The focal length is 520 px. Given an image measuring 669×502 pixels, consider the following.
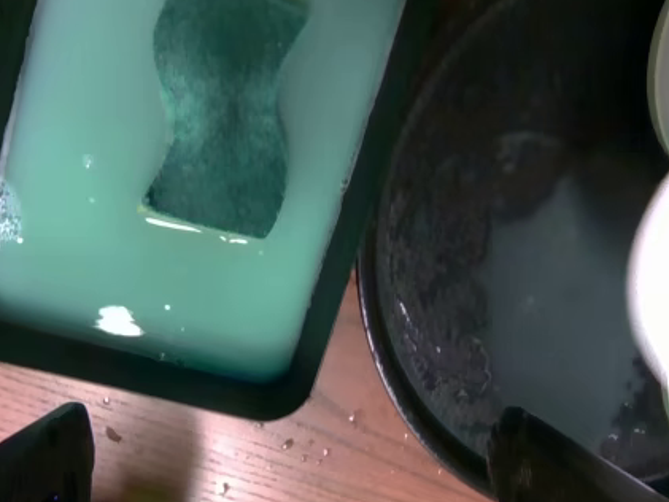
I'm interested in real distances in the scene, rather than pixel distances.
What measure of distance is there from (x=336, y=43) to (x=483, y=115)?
3.57 inches

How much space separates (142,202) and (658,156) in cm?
29.4

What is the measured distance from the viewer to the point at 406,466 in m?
0.325

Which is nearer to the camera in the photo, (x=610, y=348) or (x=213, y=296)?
(x=213, y=296)

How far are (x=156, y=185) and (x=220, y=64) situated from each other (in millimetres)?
64

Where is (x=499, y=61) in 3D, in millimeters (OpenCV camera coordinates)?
(89, -103, 287)

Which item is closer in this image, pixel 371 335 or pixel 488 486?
pixel 371 335

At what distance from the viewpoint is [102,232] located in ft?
0.847

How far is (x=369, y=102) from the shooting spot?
27.5cm

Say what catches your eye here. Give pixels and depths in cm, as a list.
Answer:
- sponge [228, 108]: 24.0 cm

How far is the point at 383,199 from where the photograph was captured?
287mm

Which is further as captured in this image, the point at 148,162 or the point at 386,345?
the point at 386,345

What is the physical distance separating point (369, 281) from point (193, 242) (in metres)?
0.098

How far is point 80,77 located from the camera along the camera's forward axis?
24.4cm

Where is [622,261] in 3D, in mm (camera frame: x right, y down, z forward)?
(173, 6, 326)

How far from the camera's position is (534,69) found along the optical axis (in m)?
0.292

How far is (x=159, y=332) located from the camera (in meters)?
0.273

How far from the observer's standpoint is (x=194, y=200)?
242mm
